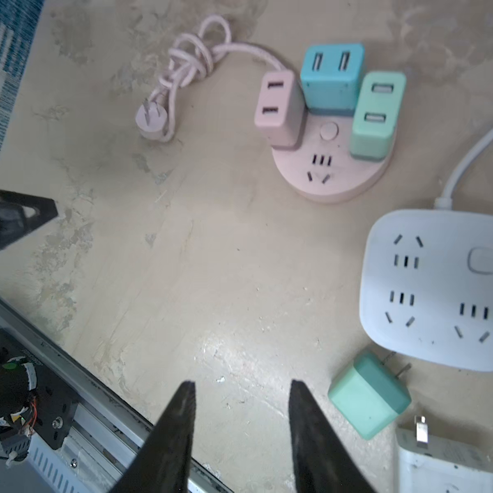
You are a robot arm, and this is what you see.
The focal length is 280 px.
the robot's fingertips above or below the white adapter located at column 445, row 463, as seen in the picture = above
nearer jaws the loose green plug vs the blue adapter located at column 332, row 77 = loose green plug
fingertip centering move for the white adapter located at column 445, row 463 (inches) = right: 5.3 and down: 4.5
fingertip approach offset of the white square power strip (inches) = 3.6
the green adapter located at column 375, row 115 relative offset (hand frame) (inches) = right: 3.4, up: 3.0 and forward: 5.1
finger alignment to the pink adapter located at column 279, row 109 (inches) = right: 1.2 and up: 3.1
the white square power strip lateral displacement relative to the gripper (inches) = right: 5.5
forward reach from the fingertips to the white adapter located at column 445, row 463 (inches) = 1.5
